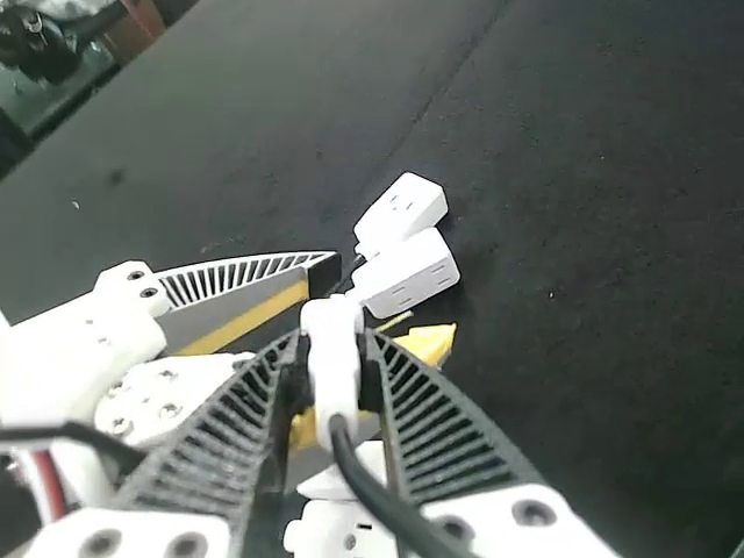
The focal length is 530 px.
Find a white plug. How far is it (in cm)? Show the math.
Position in the image: (412, 206)
Edges: (362, 254), (434, 183)
Span in pixels = sqrt((434 - 362)^2 + (254 - 183)^2) = 101 px
Real span: about 5.6 cm
Distance from the camera = focal length * real span / span in pixels = 530 * 5.6 / 101 = 29.4 cm
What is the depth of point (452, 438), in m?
0.091
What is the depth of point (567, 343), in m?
0.235
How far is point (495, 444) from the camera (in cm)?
9.0
